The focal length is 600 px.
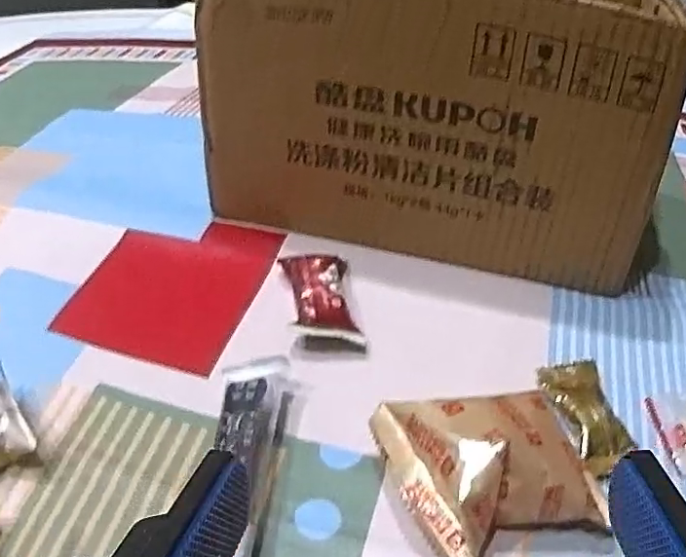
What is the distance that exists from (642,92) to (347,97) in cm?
13.1

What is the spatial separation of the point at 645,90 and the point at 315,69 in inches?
5.73

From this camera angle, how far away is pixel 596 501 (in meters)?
0.19

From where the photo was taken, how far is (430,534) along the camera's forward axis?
0.592ft

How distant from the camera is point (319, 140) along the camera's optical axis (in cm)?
28.7

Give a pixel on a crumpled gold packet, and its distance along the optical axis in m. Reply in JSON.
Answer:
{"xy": [479, 480], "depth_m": 0.176}

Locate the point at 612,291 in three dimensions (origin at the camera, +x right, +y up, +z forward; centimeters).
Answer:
(13.7, -0.6, 28.7)

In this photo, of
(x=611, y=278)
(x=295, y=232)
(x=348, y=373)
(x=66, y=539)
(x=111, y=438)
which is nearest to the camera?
(x=66, y=539)

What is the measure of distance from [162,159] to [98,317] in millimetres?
160

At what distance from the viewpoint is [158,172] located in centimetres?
39.1

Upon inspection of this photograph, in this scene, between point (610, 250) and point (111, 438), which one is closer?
point (111, 438)

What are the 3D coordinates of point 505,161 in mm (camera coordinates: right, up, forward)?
(72, 53, 261)

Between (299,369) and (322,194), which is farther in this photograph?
(322,194)

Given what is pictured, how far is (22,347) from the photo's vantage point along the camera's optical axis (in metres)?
0.27

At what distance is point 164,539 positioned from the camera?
87 millimetres

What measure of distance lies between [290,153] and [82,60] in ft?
1.46

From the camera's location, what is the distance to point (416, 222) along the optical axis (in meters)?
0.30

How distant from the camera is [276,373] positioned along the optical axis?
236mm
